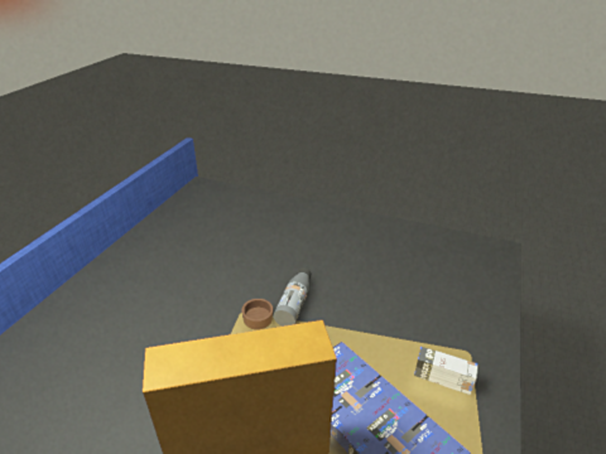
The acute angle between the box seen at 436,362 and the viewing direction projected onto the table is 68°.
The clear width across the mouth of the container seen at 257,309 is 2 inches.
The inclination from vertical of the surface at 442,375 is 1°.
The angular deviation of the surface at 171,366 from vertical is 90°.
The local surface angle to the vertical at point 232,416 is 0°.
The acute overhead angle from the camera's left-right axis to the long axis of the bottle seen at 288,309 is 73°.
